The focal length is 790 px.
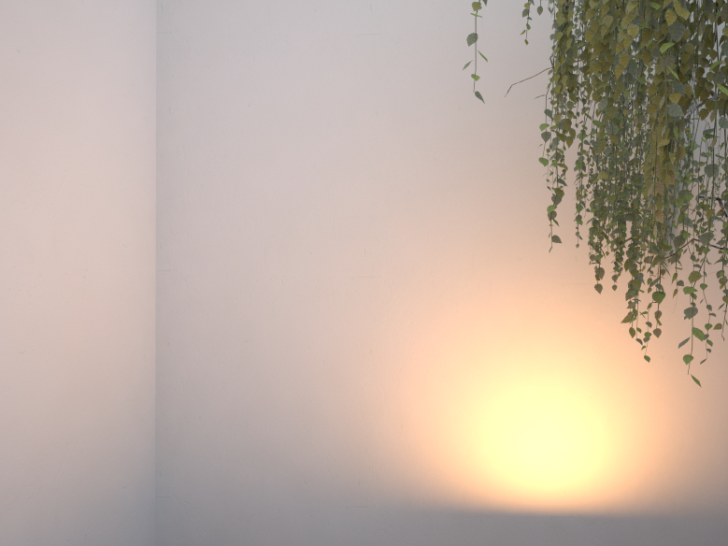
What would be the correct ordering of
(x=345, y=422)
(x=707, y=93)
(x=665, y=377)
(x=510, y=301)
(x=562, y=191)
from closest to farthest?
(x=707, y=93), (x=562, y=191), (x=665, y=377), (x=510, y=301), (x=345, y=422)

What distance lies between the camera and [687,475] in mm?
2641

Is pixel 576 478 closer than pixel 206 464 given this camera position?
Yes

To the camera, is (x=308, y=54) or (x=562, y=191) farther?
(x=308, y=54)

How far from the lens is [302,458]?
3119mm

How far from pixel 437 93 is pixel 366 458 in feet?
4.53

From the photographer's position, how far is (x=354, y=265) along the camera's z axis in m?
3.06

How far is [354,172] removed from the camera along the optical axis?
3072mm

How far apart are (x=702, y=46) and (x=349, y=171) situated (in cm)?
170

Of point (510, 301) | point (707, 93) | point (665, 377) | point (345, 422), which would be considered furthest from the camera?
point (345, 422)

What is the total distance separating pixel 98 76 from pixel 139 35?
30cm

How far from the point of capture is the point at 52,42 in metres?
2.82

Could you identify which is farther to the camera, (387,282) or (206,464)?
(206,464)

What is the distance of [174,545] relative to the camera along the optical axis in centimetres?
328

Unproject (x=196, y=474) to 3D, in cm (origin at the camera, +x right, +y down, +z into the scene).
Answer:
(-62, 79, 326)

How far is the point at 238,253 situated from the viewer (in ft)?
10.5

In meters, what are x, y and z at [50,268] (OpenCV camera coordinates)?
(-0.94, 0.00, 2.80)

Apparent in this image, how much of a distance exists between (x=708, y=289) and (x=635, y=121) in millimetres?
1243

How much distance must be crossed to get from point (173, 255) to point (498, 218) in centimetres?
125

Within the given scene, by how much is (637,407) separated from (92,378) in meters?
1.89

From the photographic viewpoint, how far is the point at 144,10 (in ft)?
10.7

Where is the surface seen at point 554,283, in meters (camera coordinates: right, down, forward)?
(0.68, 0.03, 2.82)

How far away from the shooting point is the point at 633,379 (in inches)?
107
